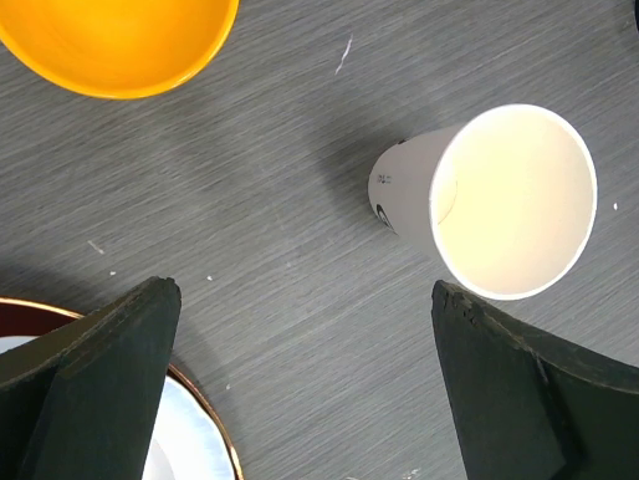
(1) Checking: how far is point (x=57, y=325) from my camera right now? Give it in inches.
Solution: 10.0 in
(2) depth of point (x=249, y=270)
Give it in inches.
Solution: 12.0 in
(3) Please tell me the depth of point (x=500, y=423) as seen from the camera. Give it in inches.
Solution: 3.9 in
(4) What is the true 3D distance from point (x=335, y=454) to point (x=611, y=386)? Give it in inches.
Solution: 12.1 in
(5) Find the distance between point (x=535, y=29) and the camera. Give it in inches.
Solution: 12.9 in
